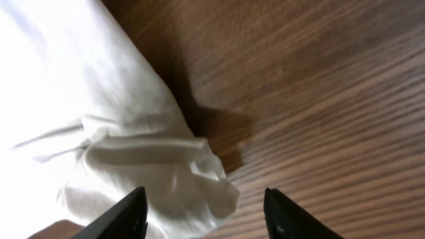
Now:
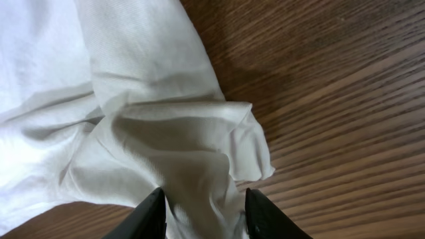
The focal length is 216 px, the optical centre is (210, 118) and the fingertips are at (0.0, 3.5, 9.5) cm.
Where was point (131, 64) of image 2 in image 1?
[109, 109]
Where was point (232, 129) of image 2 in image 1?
[193, 160]
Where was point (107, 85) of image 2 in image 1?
[91, 124]
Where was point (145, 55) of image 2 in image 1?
[119, 104]
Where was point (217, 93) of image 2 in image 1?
[183, 129]
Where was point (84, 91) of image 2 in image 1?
[78, 123]
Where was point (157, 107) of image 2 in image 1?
[130, 141]
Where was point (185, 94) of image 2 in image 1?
[153, 131]
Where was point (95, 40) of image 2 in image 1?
[82, 91]
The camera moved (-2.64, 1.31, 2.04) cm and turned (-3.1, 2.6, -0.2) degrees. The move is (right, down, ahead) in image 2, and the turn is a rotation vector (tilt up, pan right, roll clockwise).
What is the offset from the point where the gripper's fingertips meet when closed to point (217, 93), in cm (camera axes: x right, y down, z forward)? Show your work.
In image 1: (183, 129)
Lens distortion: small
With the camera's turn undone = (183, 129) rotated by (3.1, -2.6, 0.2) degrees = (173, 117)
Disparity in x = 173 - 217 = -44 px
Pixels from centre = 173 - 210 = -37 px
Depth = (focal length * move right - pixels from centre * move ahead) / disparity = (216 * (-2.64) - (-37) * 2.04) / (-44) = (-570.24 - (-75.48)) / (-44) = -494.76 / (-44) = 11.2 cm
Right of the camera = (x - centre x) * depth / focal length = (217 - 210) * 11.2 / 216 = 0.4 cm
Down from the camera = (y - centre y) * depth / focal length = (93 - 118) * 11.2 / 216 = -1.3 cm
Offset = (right, down, depth) - fingertips = (0.4, -1.3, 11.2) - (0.0, 3.5, 9.5) = (0.4, -4.8, 1.7) cm
Is that point where the fingertips would close? no
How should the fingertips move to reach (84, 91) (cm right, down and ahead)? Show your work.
In image 1: (78, 123)
Lens distortion: small
With the camera's turn undone = (78, 123) rotated by (3.1, -2.6, 0.2) degrees = (64, 111)
Disparity in x = 64 - 84 = -20 px
Pixels from centre = 64 - 210 = -146 px
Depth = (focal length * move right - pixels from centre * move ahead) / disparity = (216 * (-2.64) - (-146) * 2.04) / (-20) = (-570.24 - (-297.84)) / (-20) = -272.4 / (-20) = 13.6 cm
Right of the camera = (x - centre x) * depth / focal length = (84 - 210) * 13.6 / 216 = -7.9 cm
Down from the camera = (y - centre y) * depth / focal length = (91 - 118) * 13.6 / 216 = -1.7 cm
Offset = (right, down, depth) - fingertips = (-7.9, -1.7, 13.6) - (0.0, 3.5, 9.5) = (-7.9, -5.2, 4.1) cm
Is that point where the fingertips would close? no
